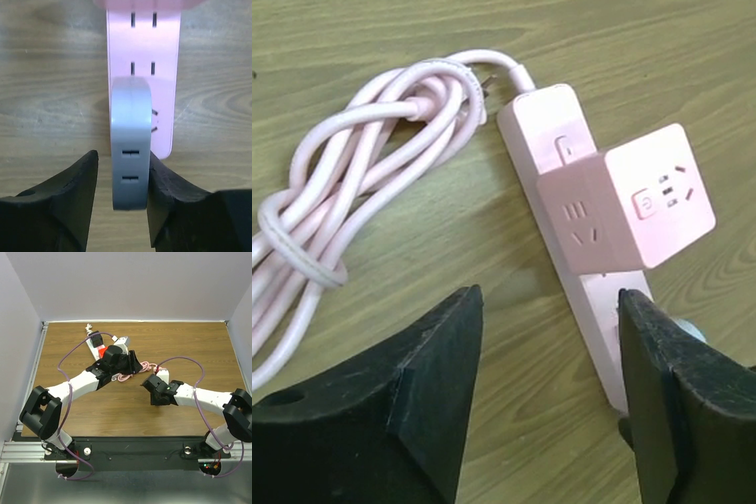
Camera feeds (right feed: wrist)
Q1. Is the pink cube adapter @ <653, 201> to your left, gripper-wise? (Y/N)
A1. N

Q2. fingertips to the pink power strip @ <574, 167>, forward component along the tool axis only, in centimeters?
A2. about 10.5 cm

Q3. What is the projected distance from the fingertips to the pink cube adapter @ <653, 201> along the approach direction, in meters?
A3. about 0.089 m

